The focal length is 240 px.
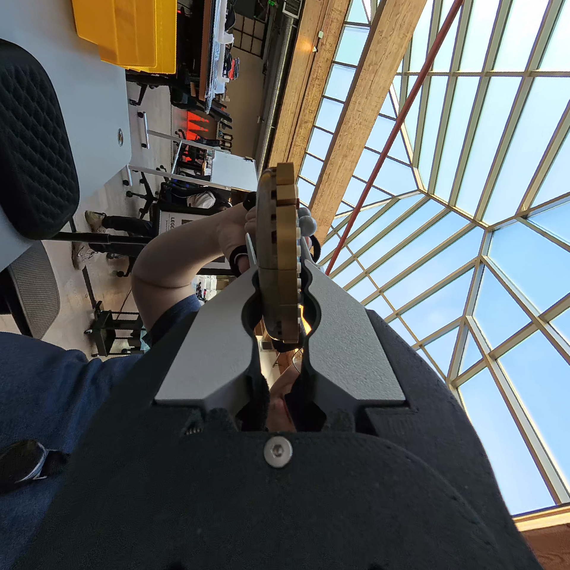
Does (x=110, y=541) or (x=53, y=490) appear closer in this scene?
(x=110, y=541)

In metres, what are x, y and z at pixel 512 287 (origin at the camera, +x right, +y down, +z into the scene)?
(3.586, 0.040, 3.769)

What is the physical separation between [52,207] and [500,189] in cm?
618.7

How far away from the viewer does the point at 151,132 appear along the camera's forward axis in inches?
124.33

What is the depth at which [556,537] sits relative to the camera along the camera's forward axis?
138.8 centimetres

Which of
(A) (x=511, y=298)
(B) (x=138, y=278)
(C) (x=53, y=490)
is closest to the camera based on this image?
(C) (x=53, y=490)

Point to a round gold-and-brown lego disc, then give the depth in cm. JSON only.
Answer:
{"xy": [278, 246], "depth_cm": 10.0}

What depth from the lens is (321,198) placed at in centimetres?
480.3

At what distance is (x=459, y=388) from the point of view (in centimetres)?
401.3

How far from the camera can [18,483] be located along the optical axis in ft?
0.558

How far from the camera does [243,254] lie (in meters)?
0.246

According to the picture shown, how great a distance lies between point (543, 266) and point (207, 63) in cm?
482.6

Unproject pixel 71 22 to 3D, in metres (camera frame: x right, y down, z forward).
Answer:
(-0.288, -0.354, 0.323)

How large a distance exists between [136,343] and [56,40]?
2.502 m

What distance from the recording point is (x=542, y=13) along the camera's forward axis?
3189 mm

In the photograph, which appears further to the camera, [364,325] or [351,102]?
[351,102]

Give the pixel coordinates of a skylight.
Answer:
(462, 216)

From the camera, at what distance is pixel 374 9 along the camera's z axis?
4.845 metres

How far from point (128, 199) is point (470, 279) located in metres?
5.823
